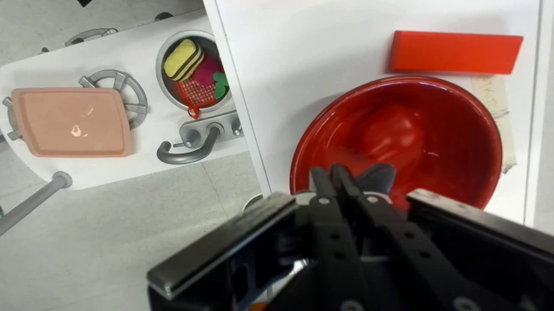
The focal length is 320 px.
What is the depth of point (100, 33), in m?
0.651
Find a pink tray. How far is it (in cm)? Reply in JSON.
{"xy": [71, 121], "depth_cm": 64.4}
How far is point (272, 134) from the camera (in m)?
0.283
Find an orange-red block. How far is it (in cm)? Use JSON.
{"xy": [456, 52], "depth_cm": 24.0}
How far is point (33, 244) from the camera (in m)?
1.344
